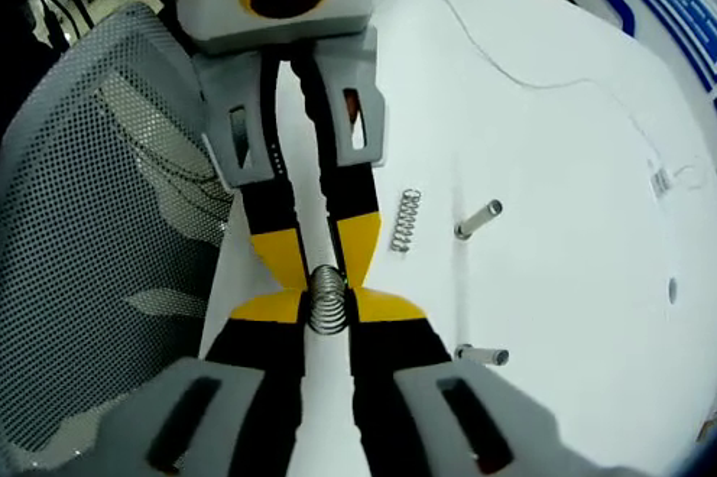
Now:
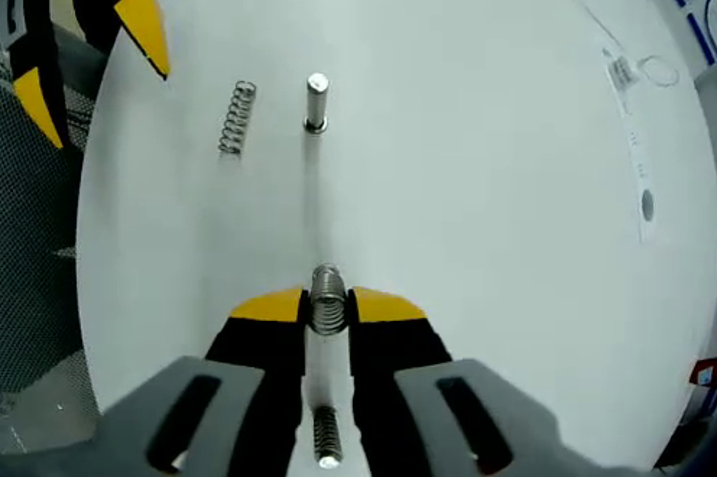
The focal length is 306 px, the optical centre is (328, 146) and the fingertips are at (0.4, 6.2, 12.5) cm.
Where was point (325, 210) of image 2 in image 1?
[470, 304]
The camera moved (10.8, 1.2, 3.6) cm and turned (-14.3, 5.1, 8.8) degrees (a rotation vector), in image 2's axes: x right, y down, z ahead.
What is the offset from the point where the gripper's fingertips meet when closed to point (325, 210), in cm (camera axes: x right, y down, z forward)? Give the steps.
In image 1: (470, 304)
Lens distortion: too large to triangulate
Estimated depth ≈ 19.6 cm
Right of the camera = (x − centre x) × depth ÷ focal length = (325 − 328) × 19.6 ÷ 306 = -0.2 cm
Down from the camera = (y − centre y) × depth ÷ focal length = (210 − 146) × 19.6 ÷ 306 = 4.1 cm
Offset = (right, down, depth) − fingertips = (-0.2, 4.1, 19.6) − (0.4, 6.2, 12.5) = (-0.6, -2.1, 7.1) cm
Between the fingers? no
